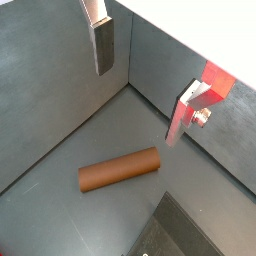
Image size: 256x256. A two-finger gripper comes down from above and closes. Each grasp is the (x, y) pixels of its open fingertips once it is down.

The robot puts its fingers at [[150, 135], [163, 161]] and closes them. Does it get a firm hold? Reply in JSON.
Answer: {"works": false, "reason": "slips"}

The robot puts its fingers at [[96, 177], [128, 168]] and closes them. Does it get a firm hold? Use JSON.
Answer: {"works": false, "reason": "too_narrow"}

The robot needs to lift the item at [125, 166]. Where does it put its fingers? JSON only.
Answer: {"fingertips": [[117, 155], [123, 188]]}

